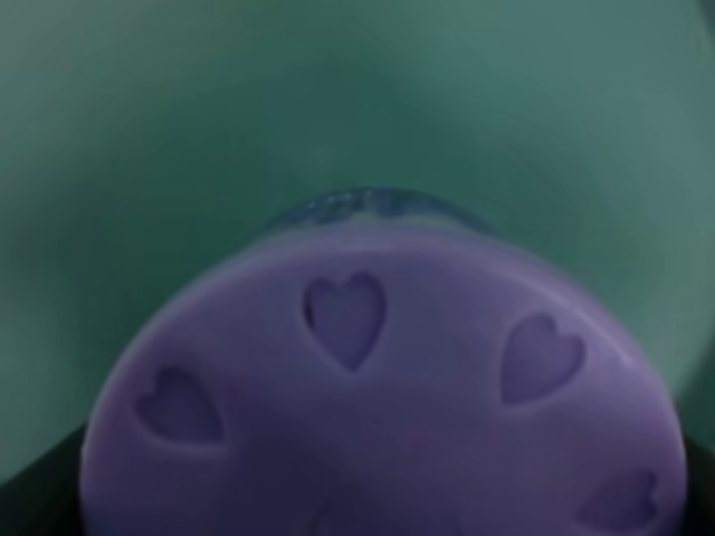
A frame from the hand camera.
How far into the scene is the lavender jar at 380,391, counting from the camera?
Estimated at 7.2 centimeters.
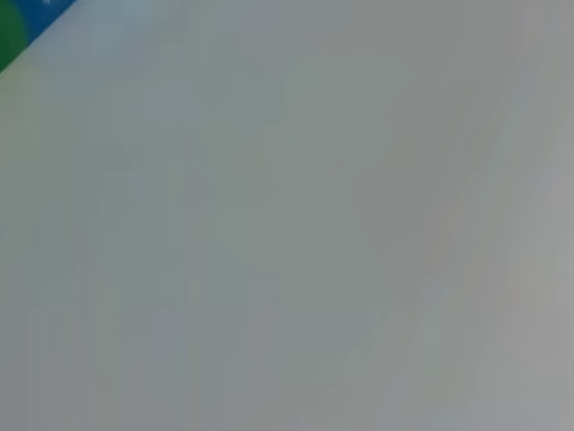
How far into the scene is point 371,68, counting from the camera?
Estimated at 49.3 centimeters.
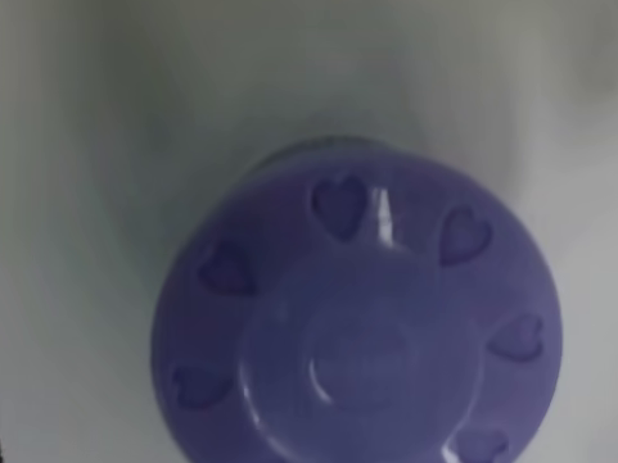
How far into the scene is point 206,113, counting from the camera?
Estimated at 17.9 centimeters.
